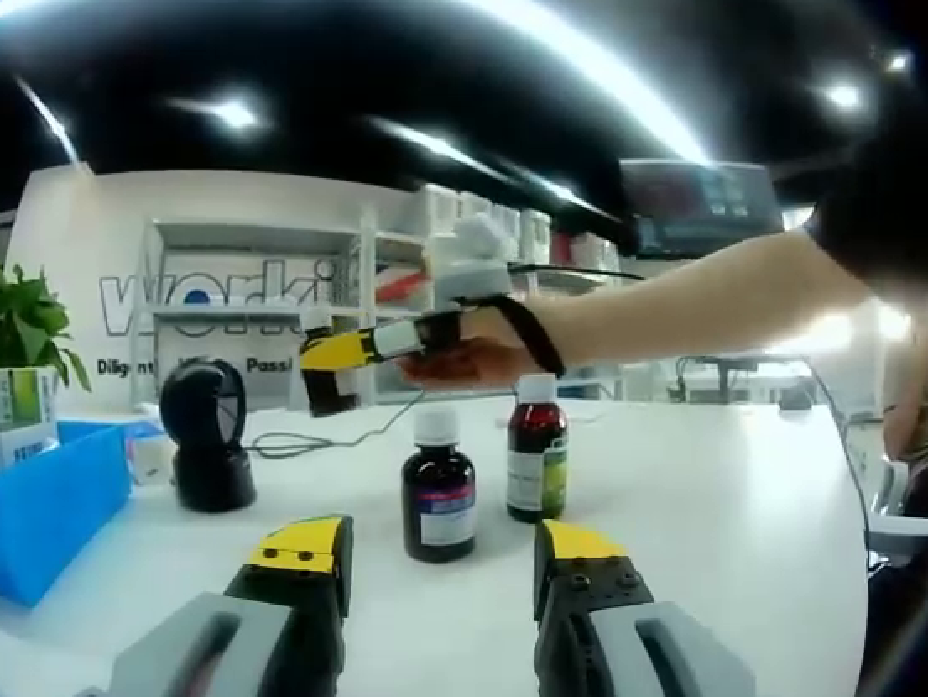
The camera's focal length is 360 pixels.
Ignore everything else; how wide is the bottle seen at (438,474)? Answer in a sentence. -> The estimated width of the bottle seen at (438,474) is 43 millimetres.
